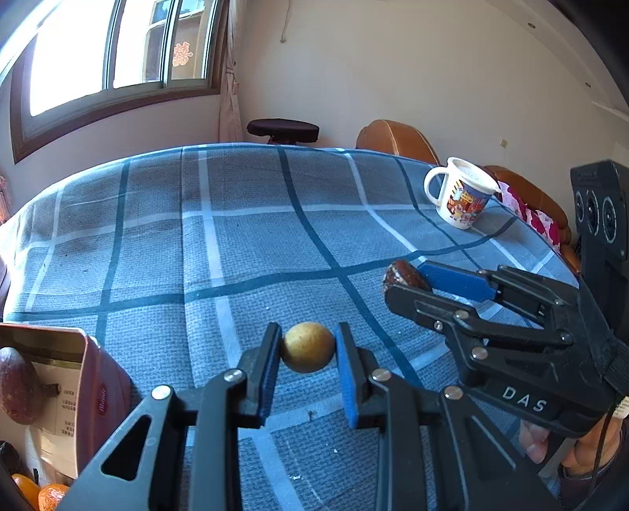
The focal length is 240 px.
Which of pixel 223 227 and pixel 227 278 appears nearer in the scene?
pixel 227 278

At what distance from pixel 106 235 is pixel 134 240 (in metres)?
0.041

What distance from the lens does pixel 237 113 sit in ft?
6.021

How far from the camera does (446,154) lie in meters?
2.003

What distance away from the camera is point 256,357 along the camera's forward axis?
9.1cm

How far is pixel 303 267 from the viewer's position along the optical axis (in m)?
0.210

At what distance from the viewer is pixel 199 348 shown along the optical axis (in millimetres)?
138

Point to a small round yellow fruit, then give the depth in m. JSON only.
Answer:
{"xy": [308, 352], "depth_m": 0.104}

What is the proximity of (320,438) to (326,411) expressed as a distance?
17mm

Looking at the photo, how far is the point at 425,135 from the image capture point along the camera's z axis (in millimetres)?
1927

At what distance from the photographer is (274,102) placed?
1918 millimetres

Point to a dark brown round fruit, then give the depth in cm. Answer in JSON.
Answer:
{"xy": [405, 275], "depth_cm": 14.0}

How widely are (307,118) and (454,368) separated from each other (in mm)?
2417

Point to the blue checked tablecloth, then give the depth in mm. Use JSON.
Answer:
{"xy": [236, 244], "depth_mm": 211}

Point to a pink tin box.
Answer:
(98, 377)

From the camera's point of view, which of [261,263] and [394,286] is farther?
[261,263]

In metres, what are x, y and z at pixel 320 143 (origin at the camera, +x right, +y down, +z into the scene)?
(0.134, -1.249, 2.166)

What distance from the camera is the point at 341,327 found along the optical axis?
4.43 inches

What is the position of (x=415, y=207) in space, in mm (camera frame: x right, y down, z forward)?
(178, -101, 358)

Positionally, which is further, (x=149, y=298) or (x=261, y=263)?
(x=261, y=263)

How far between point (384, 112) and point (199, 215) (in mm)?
2338
